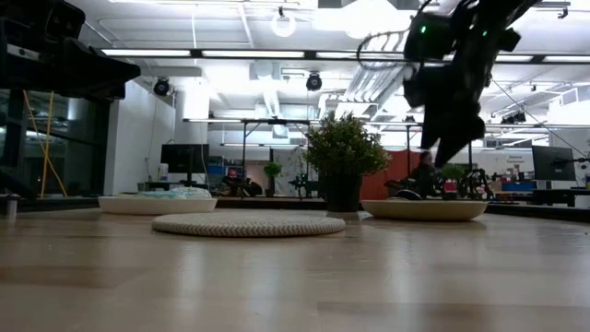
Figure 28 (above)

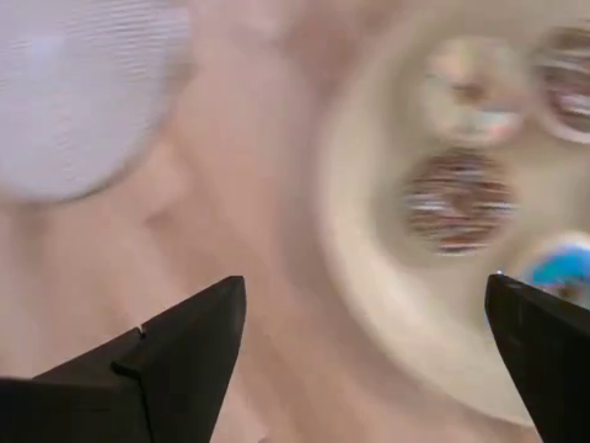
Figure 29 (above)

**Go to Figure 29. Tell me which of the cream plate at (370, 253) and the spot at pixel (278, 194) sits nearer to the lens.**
cream plate at (370, 253)

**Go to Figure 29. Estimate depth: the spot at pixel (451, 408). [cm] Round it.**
19

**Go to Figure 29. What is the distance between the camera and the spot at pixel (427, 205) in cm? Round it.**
18

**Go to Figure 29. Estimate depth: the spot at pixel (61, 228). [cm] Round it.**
28

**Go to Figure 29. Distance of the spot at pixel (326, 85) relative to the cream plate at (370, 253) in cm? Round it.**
9

